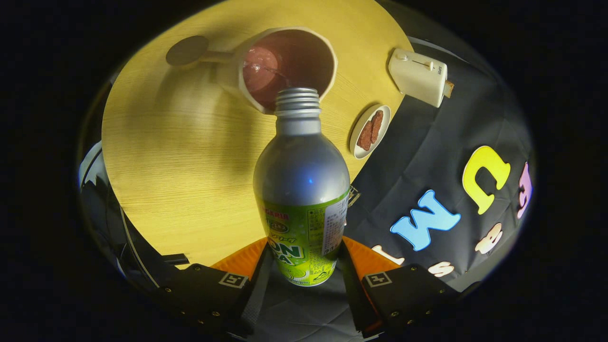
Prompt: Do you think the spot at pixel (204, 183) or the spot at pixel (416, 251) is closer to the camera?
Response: the spot at pixel (204, 183)

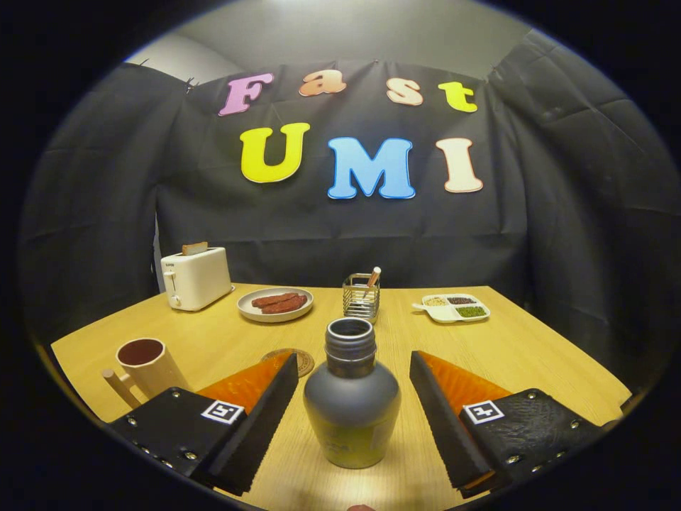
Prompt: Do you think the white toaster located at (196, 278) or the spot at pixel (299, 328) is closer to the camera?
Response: the spot at pixel (299, 328)

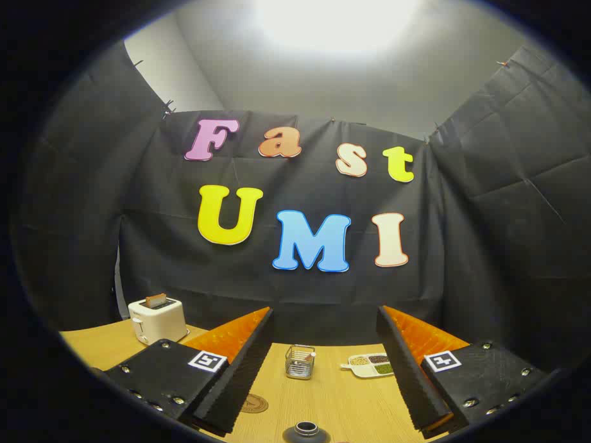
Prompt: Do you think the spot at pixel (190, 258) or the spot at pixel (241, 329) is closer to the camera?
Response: the spot at pixel (241, 329)

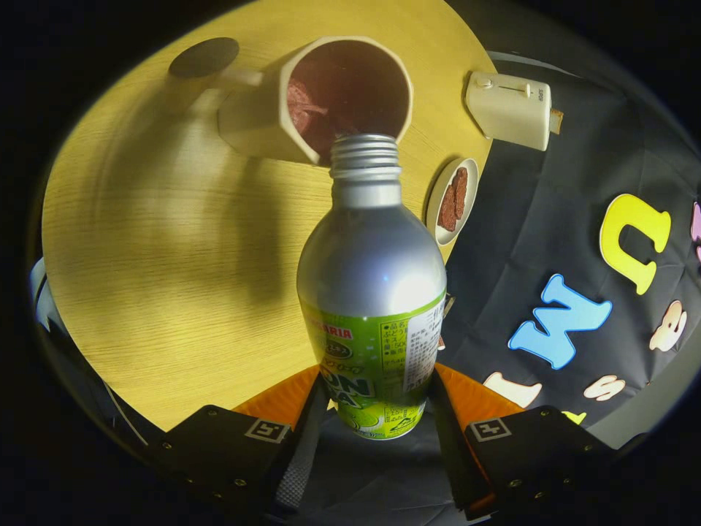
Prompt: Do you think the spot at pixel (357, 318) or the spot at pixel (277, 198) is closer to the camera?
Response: the spot at pixel (357, 318)

